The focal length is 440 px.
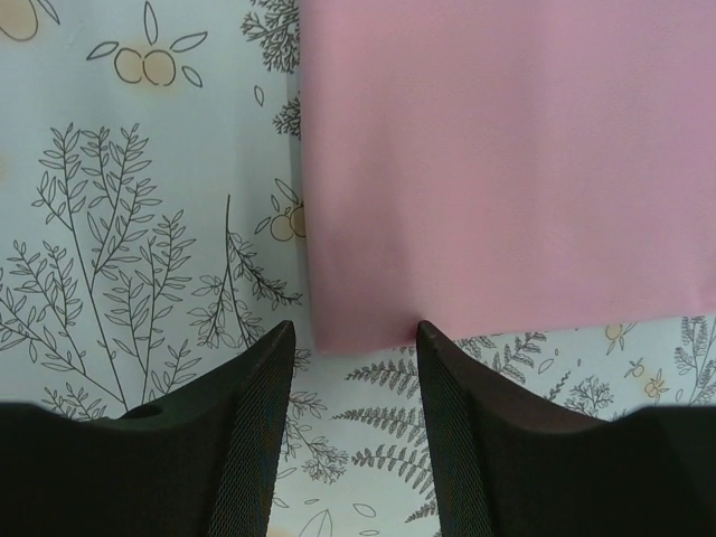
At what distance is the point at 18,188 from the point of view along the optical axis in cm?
12.7

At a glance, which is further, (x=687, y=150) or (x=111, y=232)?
(x=687, y=150)

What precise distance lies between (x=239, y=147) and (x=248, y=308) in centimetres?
5.3

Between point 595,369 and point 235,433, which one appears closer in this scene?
point 235,433

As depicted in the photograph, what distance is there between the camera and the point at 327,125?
136mm

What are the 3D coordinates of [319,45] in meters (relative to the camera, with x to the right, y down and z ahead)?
(-0.012, -0.068, 0.130)

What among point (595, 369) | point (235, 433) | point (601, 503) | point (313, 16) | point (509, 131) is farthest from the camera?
point (595, 369)

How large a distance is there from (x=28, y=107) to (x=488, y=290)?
0.511 feet

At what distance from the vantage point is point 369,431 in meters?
0.18

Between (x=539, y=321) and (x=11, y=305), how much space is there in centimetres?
18.4

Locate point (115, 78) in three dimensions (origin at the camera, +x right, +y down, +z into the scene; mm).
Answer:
(-69, -55, 124)

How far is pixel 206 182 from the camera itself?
0.448 feet

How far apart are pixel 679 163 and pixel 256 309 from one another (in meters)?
0.17

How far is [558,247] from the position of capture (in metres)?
0.16

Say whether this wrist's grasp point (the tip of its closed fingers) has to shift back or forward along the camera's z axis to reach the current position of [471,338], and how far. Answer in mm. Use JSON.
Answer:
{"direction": "forward", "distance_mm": 24}

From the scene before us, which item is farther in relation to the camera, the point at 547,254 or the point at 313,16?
the point at 547,254

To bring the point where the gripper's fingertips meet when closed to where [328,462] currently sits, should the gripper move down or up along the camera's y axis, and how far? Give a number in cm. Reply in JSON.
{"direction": "down", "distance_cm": 5.8}

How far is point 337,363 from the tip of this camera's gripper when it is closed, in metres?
0.02

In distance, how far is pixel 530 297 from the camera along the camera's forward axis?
0.551ft

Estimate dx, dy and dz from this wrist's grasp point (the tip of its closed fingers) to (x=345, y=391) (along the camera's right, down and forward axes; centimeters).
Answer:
(-0.4, 2.6, 2.0)

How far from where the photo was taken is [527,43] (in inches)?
5.61

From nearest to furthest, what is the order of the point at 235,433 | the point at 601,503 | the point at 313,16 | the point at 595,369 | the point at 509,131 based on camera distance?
the point at 601,503, the point at 235,433, the point at 313,16, the point at 509,131, the point at 595,369

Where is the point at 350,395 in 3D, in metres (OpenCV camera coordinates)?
(-0.003, 0.047, 0.170)

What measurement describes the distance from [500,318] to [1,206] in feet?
0.55

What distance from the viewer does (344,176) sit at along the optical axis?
0.14 metres

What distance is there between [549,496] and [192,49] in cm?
13.6

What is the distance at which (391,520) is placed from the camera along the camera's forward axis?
19.4 centimetres
